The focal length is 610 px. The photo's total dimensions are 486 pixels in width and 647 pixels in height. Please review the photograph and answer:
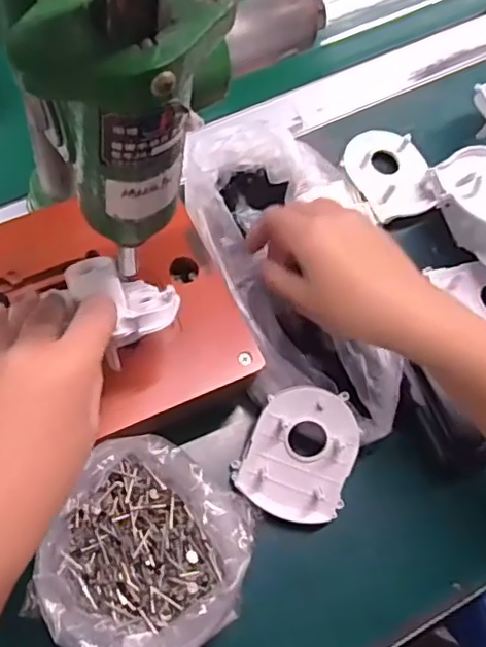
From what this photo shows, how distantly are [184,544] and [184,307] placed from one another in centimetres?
13.7

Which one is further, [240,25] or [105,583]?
[105,583]

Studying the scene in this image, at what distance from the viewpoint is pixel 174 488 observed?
1.070 feet

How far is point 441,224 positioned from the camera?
0.492 meters

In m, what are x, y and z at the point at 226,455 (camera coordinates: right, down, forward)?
(-0.013, 0.089, 0.411)

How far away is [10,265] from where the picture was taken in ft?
1.190

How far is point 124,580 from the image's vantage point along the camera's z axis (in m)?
0.303

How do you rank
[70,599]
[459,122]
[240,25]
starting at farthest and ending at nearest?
[459,122]
[70,599]
[240,25]

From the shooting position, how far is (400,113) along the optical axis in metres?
0.530

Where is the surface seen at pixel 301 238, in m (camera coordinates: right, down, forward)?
(0.032, -0.049, 0.364)

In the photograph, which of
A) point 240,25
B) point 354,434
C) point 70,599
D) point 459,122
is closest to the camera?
point 240,25

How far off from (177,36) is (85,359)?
13.5 centimetres

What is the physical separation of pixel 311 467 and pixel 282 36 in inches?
9.79

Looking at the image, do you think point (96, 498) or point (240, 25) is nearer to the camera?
point (240, 25)

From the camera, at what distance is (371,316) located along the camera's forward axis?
1.195 feet

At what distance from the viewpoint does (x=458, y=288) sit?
47.1 centimetres

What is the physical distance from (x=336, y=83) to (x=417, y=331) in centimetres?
28.6

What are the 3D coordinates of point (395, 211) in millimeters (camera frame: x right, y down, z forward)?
(115, -86, 497)

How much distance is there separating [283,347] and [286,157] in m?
0.144

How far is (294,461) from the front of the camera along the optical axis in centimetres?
39.0

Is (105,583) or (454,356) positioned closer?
(105,583)

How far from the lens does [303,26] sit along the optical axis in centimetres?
25.5

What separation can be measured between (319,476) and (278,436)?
0.036 m
